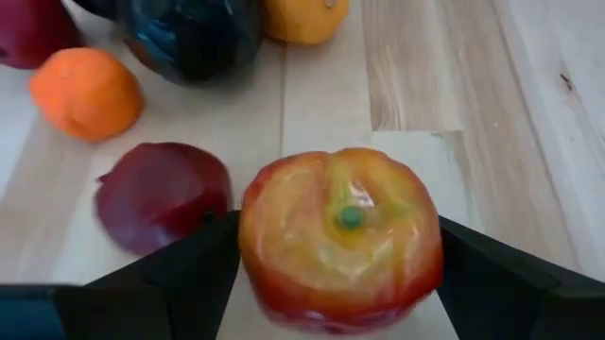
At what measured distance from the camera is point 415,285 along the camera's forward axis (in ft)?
0.231

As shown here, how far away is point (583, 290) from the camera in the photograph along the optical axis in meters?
0.056

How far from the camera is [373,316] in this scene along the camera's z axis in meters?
0.068

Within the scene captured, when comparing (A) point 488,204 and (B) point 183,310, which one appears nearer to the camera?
(B) point 183,310

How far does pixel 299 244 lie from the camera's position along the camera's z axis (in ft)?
0.231

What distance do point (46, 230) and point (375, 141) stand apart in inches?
6.17

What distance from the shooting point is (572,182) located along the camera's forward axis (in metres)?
0.135

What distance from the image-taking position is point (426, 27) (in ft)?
0.572

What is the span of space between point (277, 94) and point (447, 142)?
8.8 cm

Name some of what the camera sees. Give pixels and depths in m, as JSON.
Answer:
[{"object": "red-yellow apple", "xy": [341, 239], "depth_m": 0.070}]

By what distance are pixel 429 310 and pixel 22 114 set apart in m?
0.221

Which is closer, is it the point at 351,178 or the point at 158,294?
the point at 158,294

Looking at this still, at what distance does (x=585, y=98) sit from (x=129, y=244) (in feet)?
0.698

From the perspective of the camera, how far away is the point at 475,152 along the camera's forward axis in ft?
0.469

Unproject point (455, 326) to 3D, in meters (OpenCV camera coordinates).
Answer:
(0.043, 0.043, 0.085)

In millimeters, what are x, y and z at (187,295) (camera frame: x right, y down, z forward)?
(-25, 27, 67)

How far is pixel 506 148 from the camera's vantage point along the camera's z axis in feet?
0.470

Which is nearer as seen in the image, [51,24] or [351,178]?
[351,178]
